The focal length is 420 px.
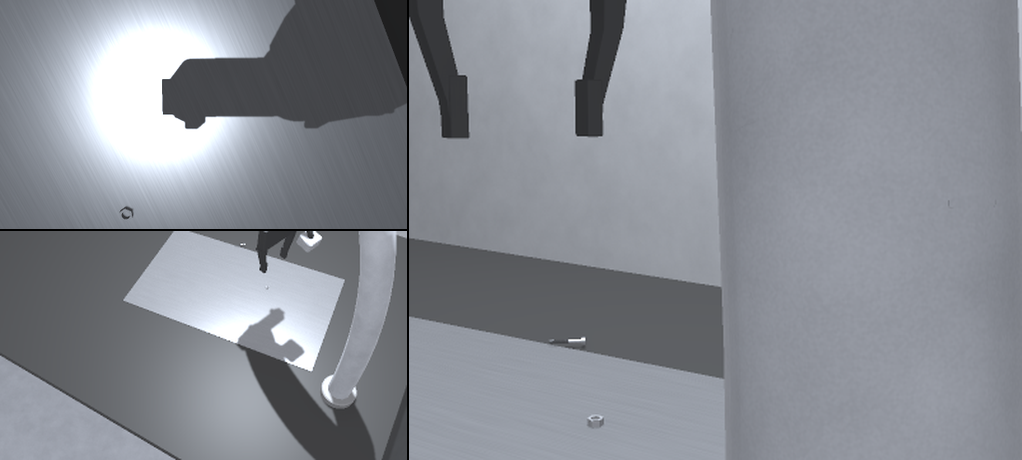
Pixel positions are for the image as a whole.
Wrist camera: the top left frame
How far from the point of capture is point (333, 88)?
1.032 feet

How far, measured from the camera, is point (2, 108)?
0.316m

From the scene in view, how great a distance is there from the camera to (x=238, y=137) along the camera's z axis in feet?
1.052

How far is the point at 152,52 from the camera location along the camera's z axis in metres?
0.309

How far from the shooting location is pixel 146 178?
1.069 feet

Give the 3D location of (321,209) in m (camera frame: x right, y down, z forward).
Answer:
(0.092, 0.074, 0.331)

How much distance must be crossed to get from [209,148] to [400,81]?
150mm

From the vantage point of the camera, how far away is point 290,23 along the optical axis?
30.6cm

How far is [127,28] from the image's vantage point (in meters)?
0.306

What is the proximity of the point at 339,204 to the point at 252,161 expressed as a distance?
0.076m

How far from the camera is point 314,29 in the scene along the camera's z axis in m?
0.307

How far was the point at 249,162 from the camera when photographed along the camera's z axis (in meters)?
0.324

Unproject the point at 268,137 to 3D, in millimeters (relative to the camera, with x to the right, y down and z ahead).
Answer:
(49, 17, 321)

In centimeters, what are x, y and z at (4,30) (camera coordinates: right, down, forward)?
(-14.6, -6.1, 30.6)
